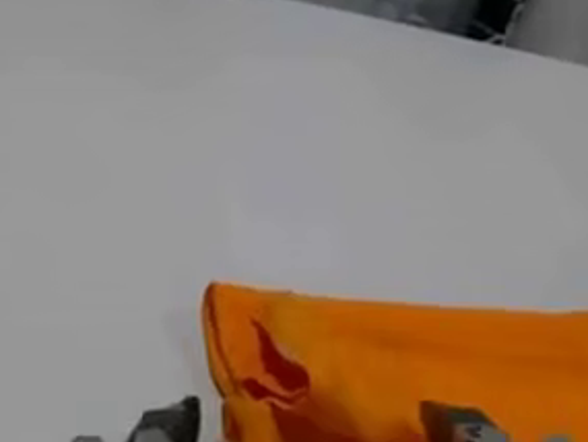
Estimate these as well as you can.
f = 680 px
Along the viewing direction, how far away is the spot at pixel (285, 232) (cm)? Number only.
30.3
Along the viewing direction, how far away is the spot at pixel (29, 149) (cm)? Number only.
30.1
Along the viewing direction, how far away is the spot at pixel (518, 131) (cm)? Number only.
46.3
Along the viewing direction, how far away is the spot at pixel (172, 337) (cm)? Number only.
23.7
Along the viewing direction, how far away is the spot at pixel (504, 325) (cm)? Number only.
28.2
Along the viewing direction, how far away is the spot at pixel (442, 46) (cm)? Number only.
55.3
